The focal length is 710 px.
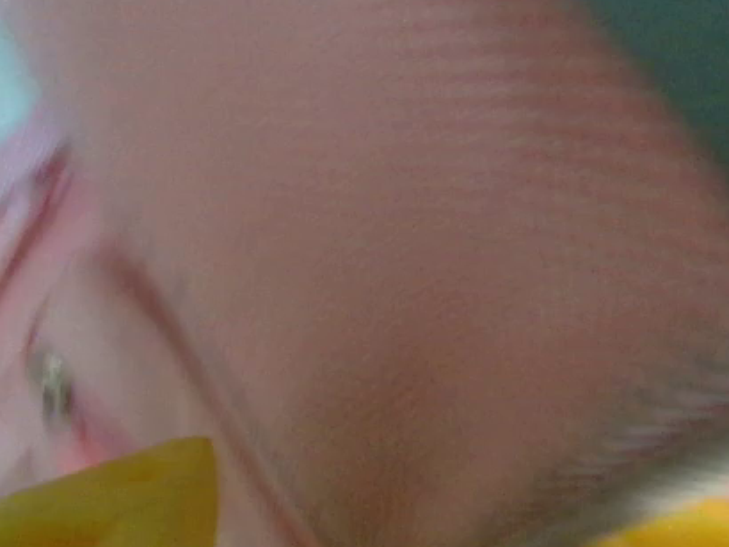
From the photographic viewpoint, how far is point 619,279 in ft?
0.264

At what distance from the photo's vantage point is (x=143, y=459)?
0.085 meters

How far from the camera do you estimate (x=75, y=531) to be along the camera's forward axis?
0.073m

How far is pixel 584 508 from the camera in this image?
75 mm

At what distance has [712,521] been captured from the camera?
7.3cm

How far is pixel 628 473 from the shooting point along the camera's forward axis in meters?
0.079
